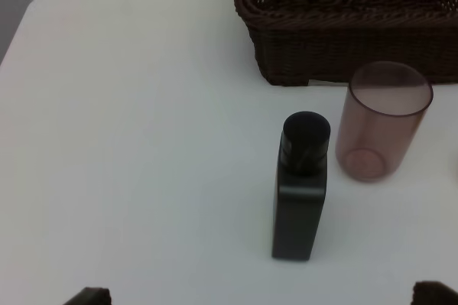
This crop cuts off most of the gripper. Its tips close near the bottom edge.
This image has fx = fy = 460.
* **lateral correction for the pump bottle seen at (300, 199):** right
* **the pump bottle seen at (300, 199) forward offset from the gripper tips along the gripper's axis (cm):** 18.4
